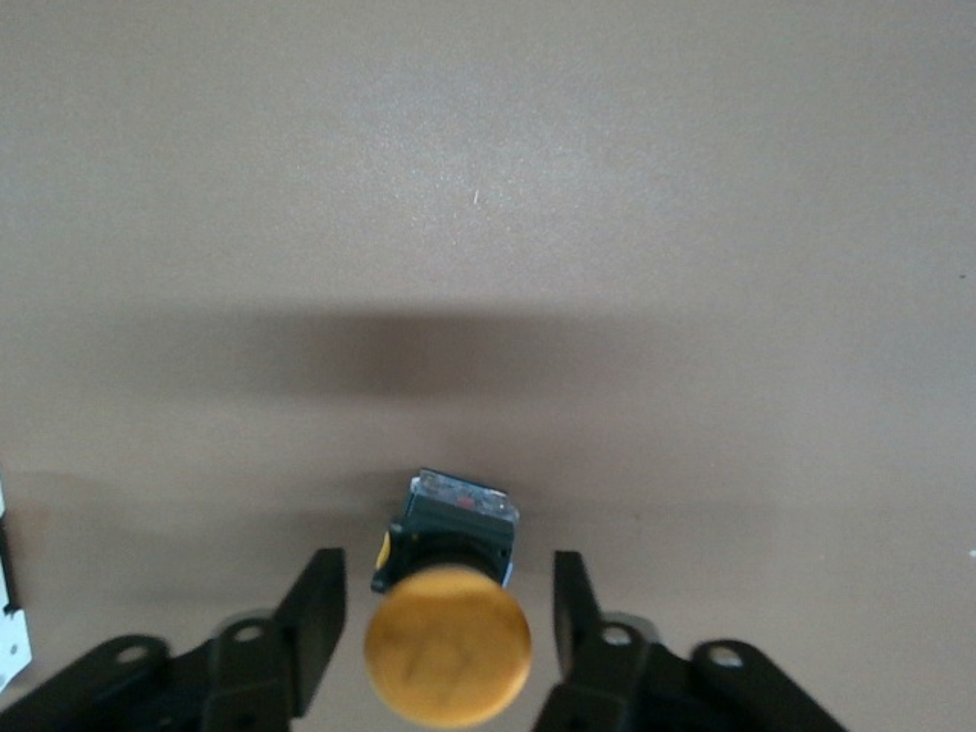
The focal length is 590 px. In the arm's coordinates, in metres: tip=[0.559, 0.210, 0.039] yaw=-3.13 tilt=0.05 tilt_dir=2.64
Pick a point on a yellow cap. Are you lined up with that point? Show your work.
Yellow cap: pixel (449, 641)
Spot straight below the gripper: (452, 583)
Error right in the image: about -0.001 m
Error up in the image: about 0.003 m
Image right, in the arm's axes = (cos(yaw), sin(yaw)) = (cos(-3.13), sin(-3.13)) = (-1.000, -0.012)
Image up, in the arm's axes = (-sin(yaw), cos(yaw)) = (0.012, -1.000)
Move = error right * image right + error up * image up = -0.001 * (-1.000, -0.012) + 0.003 * (0.012, -1.000) = (0.001, -0.003) m
Goal = tip + move = (0.559, 0.210) + (0.001, -0.003) = (0.560, 0.207) m
Distance to move = sqrt(0.001^2 + (-0.003)^2) = 0.003 m
Lined up (within 0.02 m)? 0.003 < 0.02, so yes
